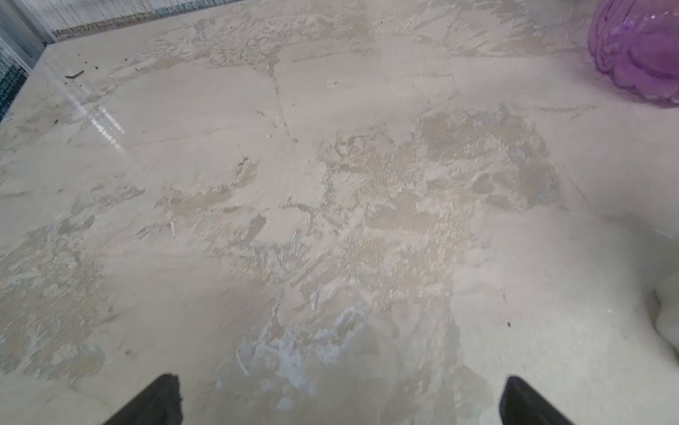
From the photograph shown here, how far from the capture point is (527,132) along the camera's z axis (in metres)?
0.21

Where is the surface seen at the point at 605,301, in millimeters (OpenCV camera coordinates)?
(125, 39, 153)

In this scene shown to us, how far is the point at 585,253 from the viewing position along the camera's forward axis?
165 millimetres

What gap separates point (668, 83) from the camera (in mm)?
196

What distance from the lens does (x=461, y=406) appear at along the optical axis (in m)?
0.14

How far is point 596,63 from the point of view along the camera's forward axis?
0.742 ft

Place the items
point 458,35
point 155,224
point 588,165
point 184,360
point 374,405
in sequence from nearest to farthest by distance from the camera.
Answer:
point 374,405
point 184,360
point 588,165
point 155,224
point 458,35

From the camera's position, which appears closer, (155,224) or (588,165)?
(588,165)

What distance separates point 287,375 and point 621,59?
26.9 centimetres

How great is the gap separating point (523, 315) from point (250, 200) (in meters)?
0.17

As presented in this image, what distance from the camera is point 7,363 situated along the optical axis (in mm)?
179

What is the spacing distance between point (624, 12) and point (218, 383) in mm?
305

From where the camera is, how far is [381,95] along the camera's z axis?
24.8 cm

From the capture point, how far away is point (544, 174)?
192 mm

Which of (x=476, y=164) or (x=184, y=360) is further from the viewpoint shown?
(x=476, y=164)

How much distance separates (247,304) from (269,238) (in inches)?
1.48

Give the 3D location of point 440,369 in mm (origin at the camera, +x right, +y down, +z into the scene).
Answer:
(46, 66, 148)

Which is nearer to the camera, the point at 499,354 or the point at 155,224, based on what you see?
the point at 499,354

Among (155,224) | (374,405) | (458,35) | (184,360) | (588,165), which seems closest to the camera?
(374,405)

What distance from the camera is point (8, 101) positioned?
35.7cm

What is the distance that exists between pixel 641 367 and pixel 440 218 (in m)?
0.10

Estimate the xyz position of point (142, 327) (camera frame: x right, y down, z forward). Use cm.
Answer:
(-10.5, 5.8, 17.9)

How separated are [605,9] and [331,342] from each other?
26.4 centimetres
